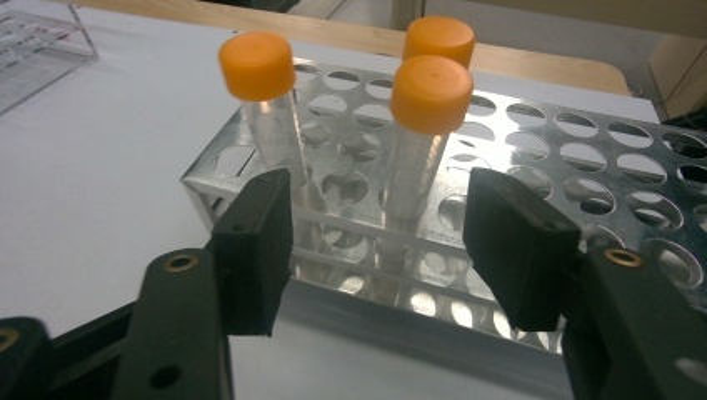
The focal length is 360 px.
Query: Which side of the perforated metal rack @ (617,169) do I nudge, right or left, so it ends up closer to the middle of the image?
Result: right
Query: If the image were flipped only top to bottom, which side of the orange-capped tube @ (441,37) would the orange cap @ (255,54) be on, right or left?
Result: left
Query: Were the orange-capped tube and the orange cap @ (255,54) swapped, would the camera then see the orange-capped tube to the right or left of the orange cap @ (255,54)?
Result: left
